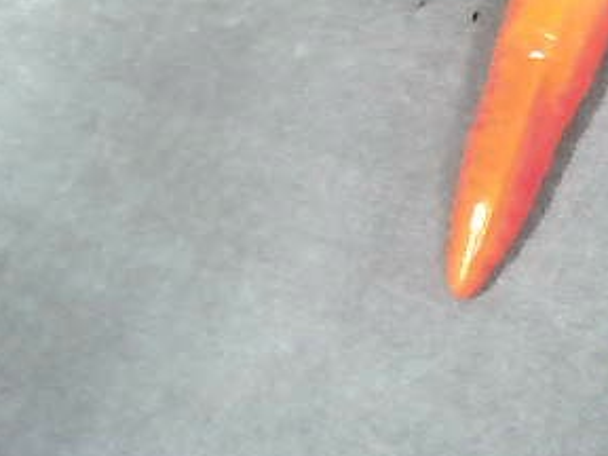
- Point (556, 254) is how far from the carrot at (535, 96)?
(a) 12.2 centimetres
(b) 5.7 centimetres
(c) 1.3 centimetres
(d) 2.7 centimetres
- (b) 5.7 centimetres
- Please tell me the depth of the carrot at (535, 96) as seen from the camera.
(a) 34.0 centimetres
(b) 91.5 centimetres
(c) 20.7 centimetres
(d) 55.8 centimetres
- (a) 34.0 centimetres
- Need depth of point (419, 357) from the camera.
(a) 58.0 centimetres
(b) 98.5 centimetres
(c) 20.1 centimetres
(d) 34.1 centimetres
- (d) 34.1 centimetres
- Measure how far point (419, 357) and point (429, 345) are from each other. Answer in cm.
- 0.6 centimetres
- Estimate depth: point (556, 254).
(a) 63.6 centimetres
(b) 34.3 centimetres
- (b) 34.3 centimetres
